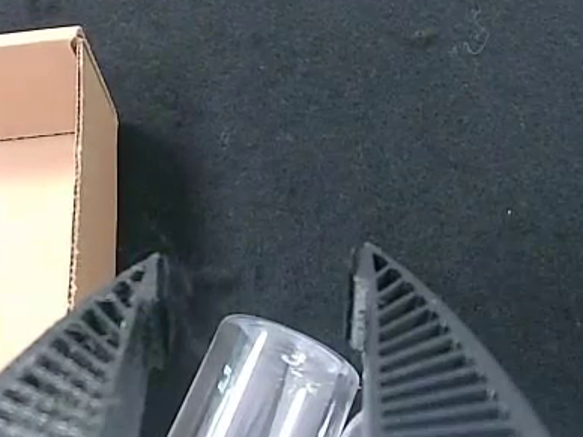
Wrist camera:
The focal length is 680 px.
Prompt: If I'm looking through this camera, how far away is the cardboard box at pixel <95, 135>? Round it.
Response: about 22 centimetres

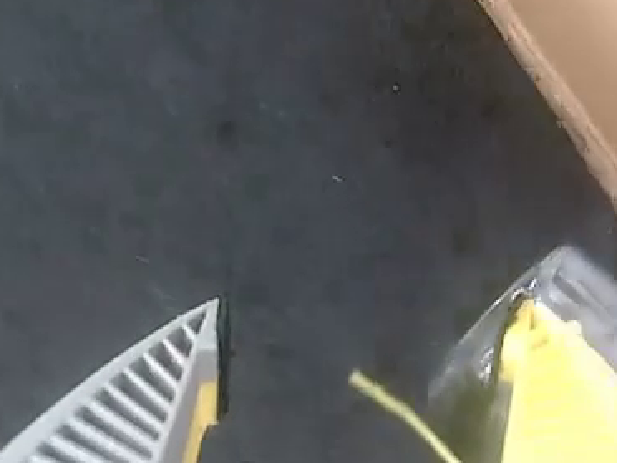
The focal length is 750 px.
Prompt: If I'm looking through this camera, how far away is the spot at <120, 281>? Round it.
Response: about 20 centimetres

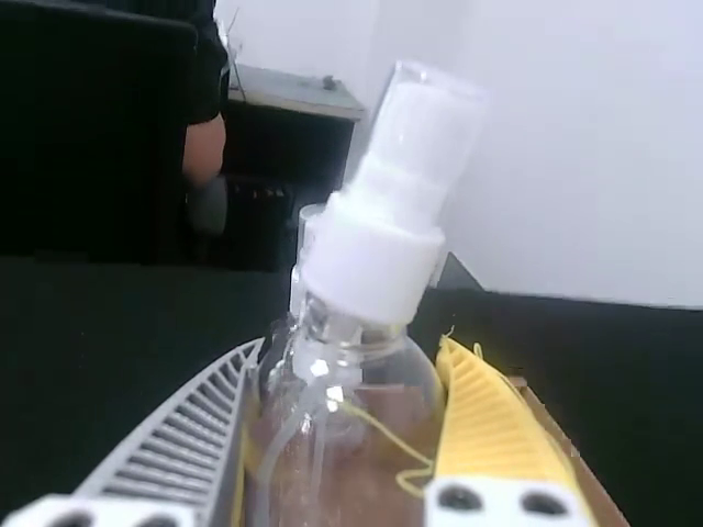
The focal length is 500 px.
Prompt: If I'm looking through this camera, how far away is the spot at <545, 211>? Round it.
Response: about 102 centimetres

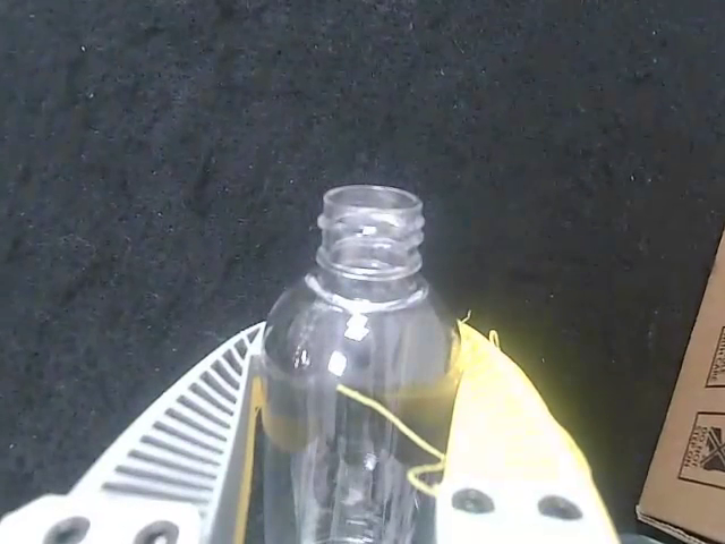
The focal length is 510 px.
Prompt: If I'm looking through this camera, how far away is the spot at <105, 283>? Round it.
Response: about 17 centimetres

